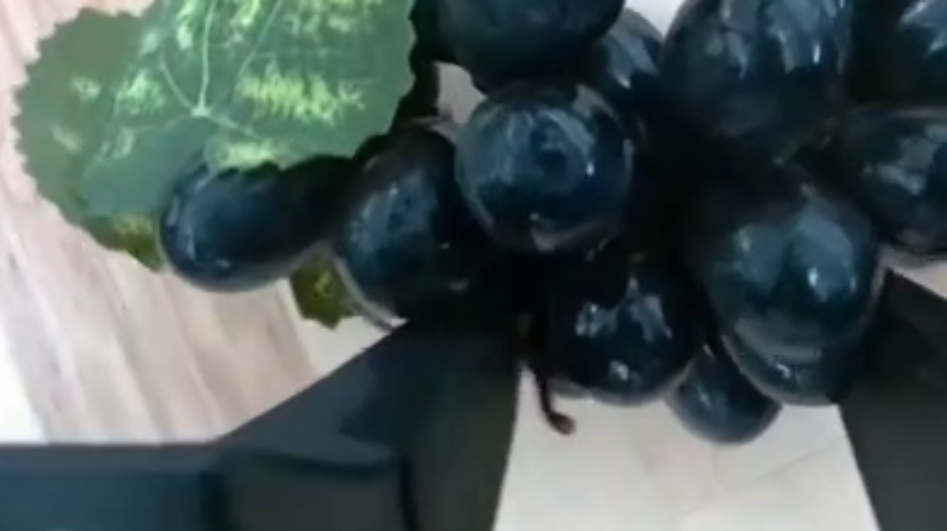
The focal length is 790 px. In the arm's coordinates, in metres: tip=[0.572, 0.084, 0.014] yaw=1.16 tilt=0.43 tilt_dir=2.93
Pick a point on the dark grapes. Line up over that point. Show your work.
Dark grapes: pixel (781, 131)
Spot straight below the gripper: (663, 289)
Gap right in the image ~ 0.011 m
Gap up in the image ~ 0.019 m
Image right, in the arm's axes = (cos(yaw), sin(yaw)) = (cos(1.16), sin(1.16)) = (0.399, 0.917)
Image up, in the arm's axes = (-sin(yaw), cos(yaw)) = (-0.917, 0.399)
Move = gap right * image right + gap up * image up = 0.011 * (0.399, 0.917) + 0.019 * (-0.917, 0.399) = (-0.013, 0.018) m
Target = tip + move = (0.572, 0.084) + (-0.013, 0.018) = (0.559, 0.102) m
Distance to move = sqrt((-0.013)**2 + 0.018**2) = 0.022 m
Lined up already (within 0.02 m)? 0.022 >= 0.02, so no
